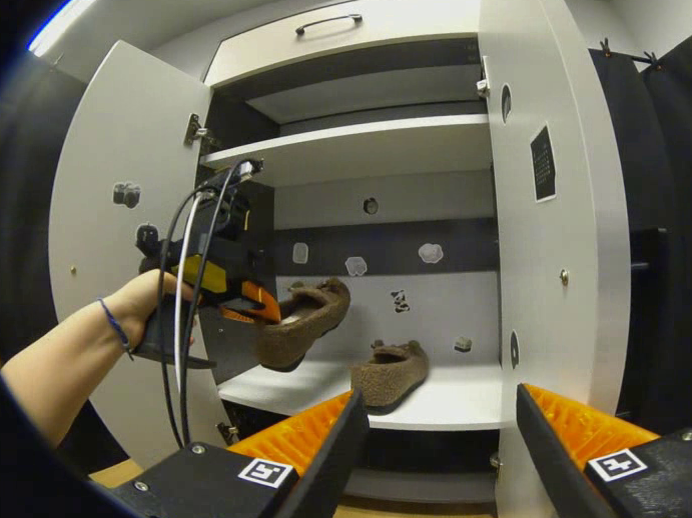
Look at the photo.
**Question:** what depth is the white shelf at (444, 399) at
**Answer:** 17.5 inches

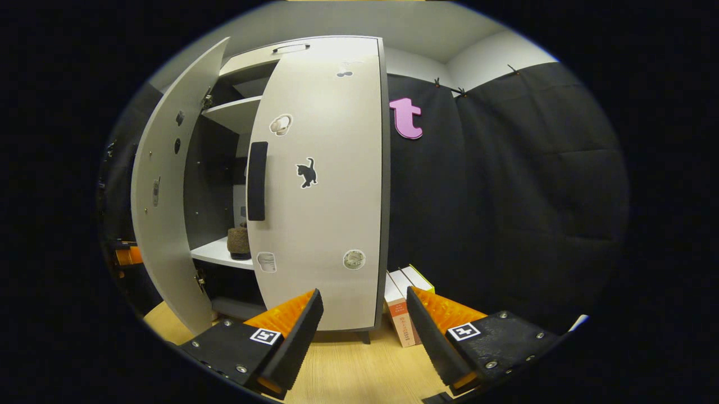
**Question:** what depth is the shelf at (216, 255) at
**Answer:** 13.7 inches

